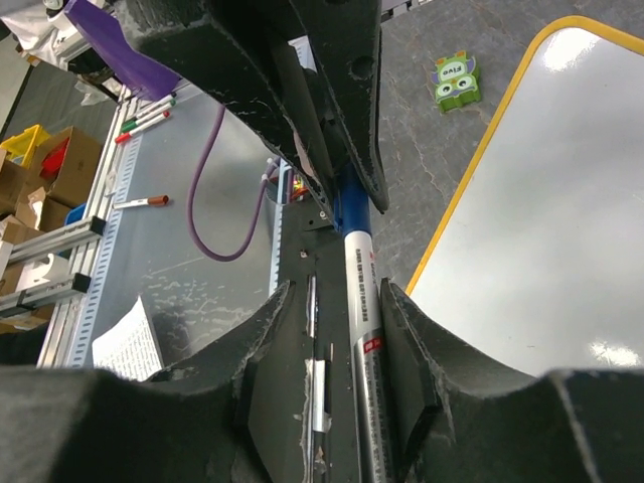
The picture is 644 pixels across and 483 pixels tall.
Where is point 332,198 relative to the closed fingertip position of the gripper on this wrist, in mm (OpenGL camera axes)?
(-2, 34, -26)

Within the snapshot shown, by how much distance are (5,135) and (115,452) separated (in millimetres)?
4704

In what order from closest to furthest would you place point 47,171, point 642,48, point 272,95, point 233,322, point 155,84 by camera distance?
1. point 272,95
2. point 642,48
3. point 233,322
4. point 155,84
5. point 47,171

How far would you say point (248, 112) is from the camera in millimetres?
137

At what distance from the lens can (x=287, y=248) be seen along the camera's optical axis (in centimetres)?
54.6

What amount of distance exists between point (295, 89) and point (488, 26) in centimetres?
48.8

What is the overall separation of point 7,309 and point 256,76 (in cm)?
88.4

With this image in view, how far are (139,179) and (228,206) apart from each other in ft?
0.846

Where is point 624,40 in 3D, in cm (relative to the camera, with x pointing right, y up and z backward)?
(15.4, 10.2, -21.2)

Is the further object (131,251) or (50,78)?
(50,78)

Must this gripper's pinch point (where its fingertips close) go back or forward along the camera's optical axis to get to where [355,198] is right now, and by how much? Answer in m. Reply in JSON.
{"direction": "forward", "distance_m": 0.021}

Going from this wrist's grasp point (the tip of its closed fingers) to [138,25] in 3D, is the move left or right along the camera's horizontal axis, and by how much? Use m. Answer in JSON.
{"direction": "left", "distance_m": 0.047}

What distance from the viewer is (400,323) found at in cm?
10.0

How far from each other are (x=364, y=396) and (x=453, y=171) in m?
0.394

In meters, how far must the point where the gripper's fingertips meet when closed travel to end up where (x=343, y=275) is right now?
0.341

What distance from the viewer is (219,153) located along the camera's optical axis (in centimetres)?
70.5

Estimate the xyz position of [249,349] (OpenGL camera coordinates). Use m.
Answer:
(-0.014, -0.021, -0.085)

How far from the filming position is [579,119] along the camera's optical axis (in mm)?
236

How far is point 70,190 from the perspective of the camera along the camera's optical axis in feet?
8.153

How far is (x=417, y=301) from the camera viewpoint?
0.378 meters

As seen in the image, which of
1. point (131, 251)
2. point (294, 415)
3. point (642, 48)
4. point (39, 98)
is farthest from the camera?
point (39, 98)

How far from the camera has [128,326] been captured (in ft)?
1.967

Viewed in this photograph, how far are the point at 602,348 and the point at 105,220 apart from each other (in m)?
0.785

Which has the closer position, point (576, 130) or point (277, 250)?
point (576, 130)

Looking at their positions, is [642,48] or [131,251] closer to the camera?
[642,48]

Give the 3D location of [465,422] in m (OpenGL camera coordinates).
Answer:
(0.015, -0.019, -0.045)

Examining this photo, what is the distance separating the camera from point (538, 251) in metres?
0.268
